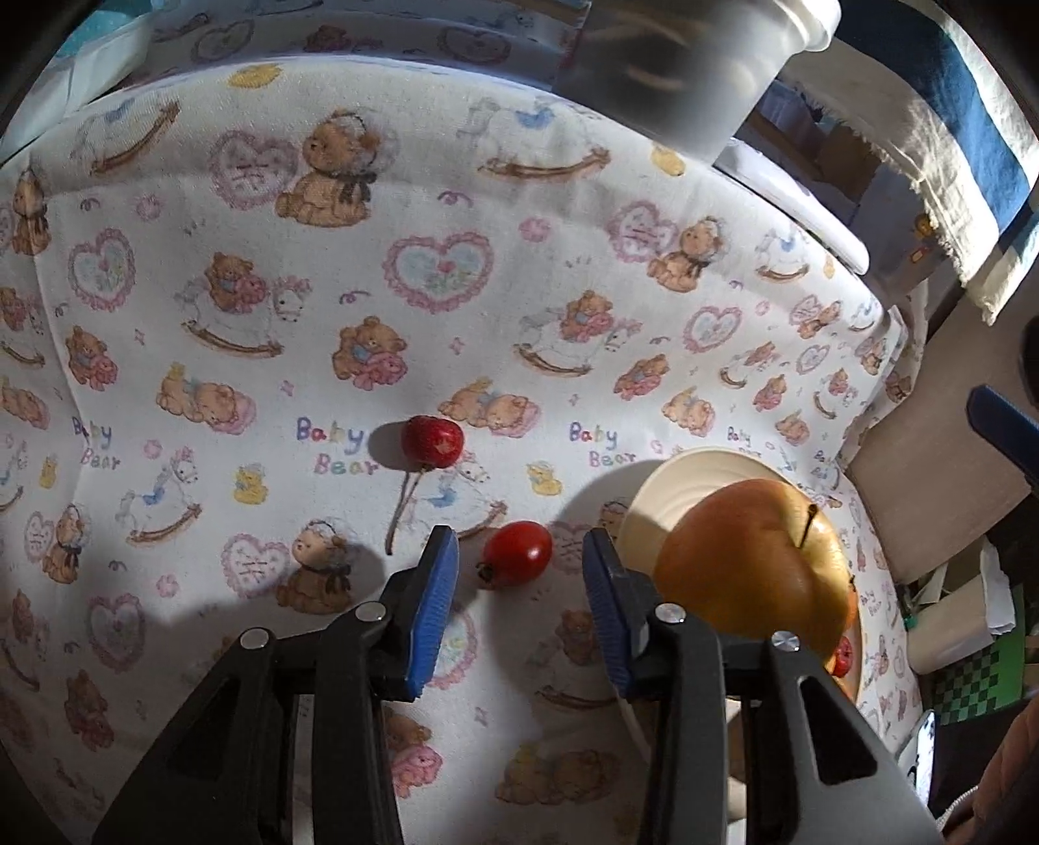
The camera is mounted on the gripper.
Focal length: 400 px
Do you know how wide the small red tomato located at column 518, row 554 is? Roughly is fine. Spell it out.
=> twenty-eight millimetres
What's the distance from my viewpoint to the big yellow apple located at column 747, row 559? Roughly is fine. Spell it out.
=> one hundred one millimetres
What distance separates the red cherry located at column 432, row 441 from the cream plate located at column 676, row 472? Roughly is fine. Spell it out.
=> one hundred fifteen millimetres
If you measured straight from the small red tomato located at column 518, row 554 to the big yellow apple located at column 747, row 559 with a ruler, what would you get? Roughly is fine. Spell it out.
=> seventy-nine millimetres
